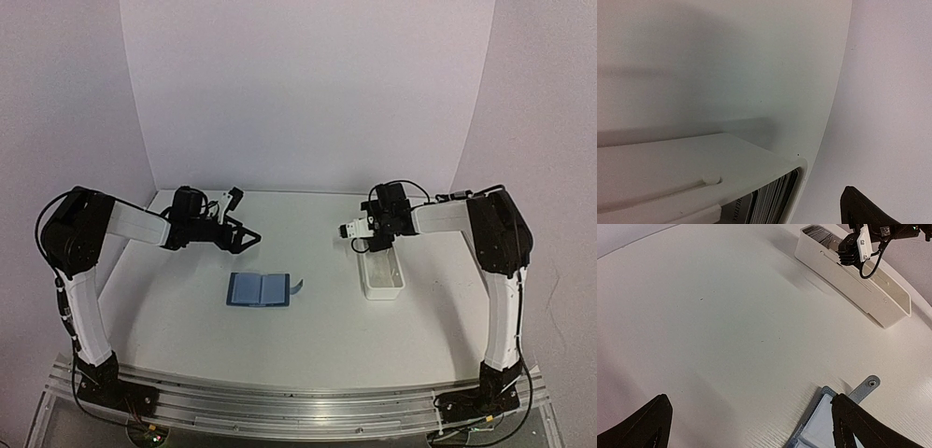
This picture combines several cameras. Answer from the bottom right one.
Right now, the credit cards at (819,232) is 378 mm from the gripper tips.
